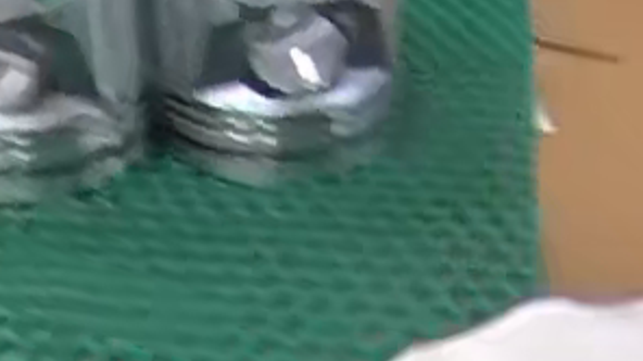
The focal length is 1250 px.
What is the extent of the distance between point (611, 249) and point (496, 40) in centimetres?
49.1

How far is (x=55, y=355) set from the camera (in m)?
0.54

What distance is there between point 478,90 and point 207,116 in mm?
351

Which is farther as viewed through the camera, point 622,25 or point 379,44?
point 622,25

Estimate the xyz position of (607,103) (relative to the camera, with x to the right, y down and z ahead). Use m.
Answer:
(0.234, -0.063, 1.030)

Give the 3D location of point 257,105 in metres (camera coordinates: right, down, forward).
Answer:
(-0.022, -0.025, 0.421)

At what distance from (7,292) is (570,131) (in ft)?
1.99

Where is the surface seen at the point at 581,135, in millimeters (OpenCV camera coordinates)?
(220, -38, 1062)

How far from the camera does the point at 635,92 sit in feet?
3.35

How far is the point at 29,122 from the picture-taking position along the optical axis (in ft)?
1.35

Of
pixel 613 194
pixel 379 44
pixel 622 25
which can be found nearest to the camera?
pixel 379 44

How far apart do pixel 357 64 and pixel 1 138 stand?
0.403 feet

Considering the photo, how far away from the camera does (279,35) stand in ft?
1.47

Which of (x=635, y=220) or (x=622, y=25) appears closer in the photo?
(x=622, y=25)

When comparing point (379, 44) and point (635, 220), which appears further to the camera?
point (635, 220)

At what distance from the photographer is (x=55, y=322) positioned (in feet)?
1.83

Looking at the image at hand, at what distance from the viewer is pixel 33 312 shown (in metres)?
0.56

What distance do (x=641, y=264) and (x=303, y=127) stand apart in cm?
82.8

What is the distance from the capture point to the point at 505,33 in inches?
28.90

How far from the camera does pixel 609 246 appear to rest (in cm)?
117.0

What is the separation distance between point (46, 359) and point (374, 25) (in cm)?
22.7

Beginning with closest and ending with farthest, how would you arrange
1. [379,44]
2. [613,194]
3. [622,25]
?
1. [379,44]
2. [622,25]
3. [613,194]

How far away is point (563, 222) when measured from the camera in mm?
1151
